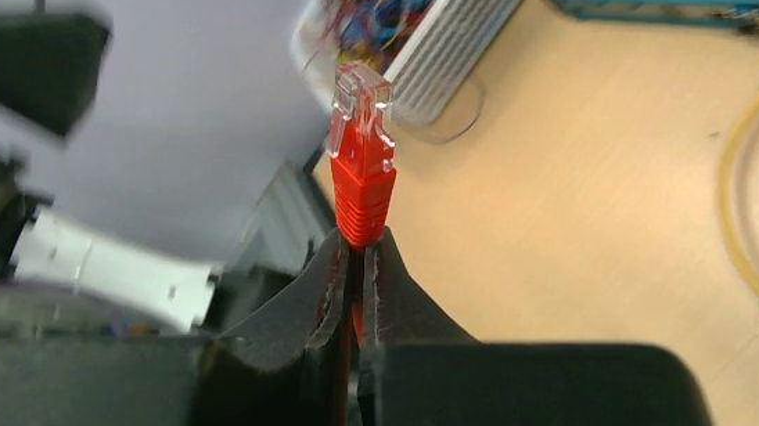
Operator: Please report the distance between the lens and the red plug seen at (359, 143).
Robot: It's roughly 10.9 centimeters from the lens.
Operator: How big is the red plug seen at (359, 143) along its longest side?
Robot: It's 4.0 centimeters long.
